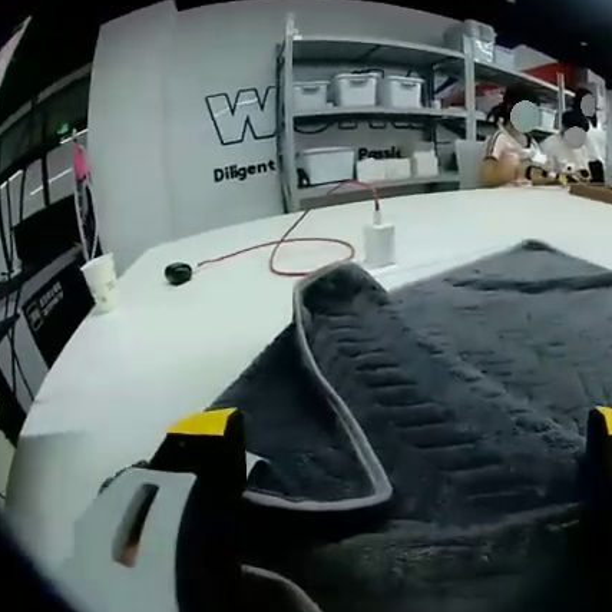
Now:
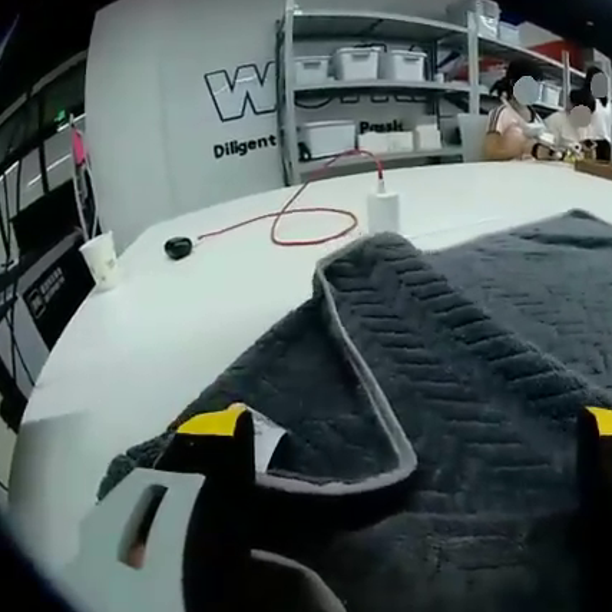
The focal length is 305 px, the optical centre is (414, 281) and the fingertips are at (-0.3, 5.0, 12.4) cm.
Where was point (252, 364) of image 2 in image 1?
[236, 398]
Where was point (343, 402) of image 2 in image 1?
[321, 436]
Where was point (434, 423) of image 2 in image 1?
[409, 452]
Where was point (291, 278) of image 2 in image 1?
[282, 310]
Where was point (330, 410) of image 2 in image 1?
[309, 443]
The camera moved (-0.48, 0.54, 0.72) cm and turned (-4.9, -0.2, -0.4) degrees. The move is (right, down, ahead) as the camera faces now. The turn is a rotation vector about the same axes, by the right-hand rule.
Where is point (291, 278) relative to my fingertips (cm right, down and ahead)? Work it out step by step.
In image 1: (282, 310)
Lens distortion: small
Corrected for the turn = (282, 310) rotated by (4.9, 0.2, 0.4) degrees = (284, 283)
Disparity in x = 284 - 291 = -7 px, too small to triangulate
Depth: about 31.5 cm
Right of the camera: about -13.4 cm
Down from the camera: about -0.3 cm
Offset = (right, down, depth) - fingertips = (-13.4, -0.3, 31.5) - (-0.3, 5.0, 12.4) = (-13.1, -5.3, 19.1) cm
Between the fingers? no
